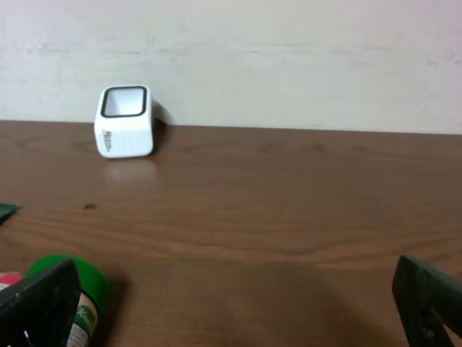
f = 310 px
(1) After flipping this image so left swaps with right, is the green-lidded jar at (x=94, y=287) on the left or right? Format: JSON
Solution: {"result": "right"}
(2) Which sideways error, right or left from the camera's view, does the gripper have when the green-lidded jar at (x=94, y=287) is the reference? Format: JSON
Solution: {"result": "right"}
